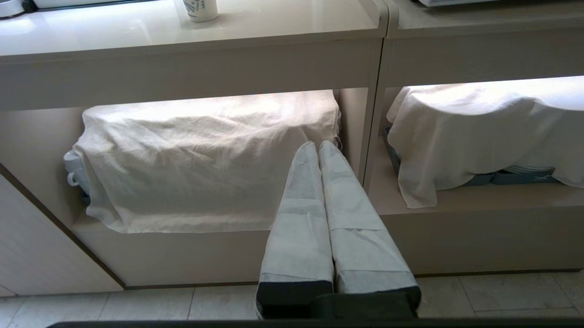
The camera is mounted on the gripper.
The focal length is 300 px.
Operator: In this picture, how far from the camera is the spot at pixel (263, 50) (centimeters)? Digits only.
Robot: 48.4
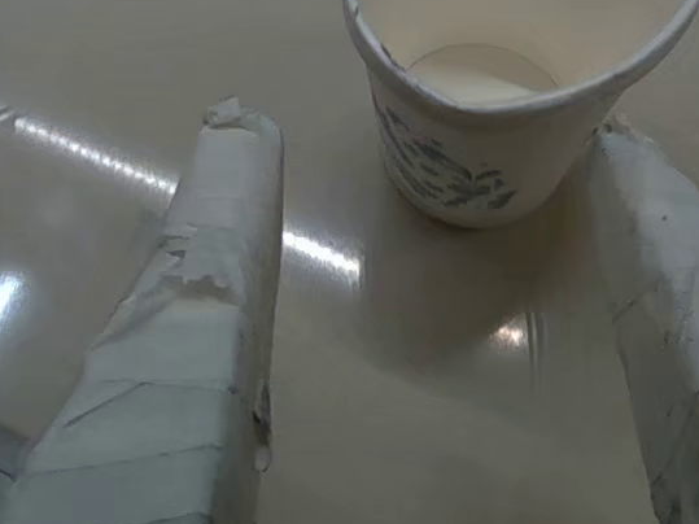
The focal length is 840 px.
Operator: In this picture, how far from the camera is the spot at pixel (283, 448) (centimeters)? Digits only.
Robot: 21.3
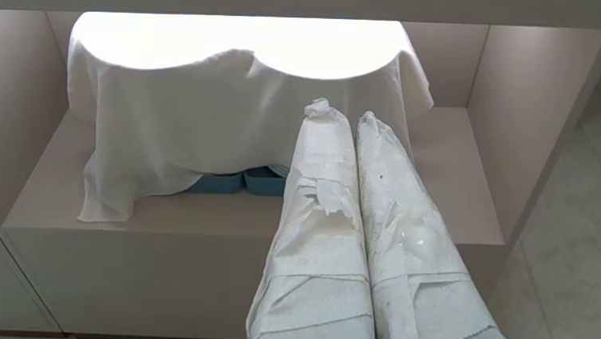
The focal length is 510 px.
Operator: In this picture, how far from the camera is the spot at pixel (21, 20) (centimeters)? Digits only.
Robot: 87.1
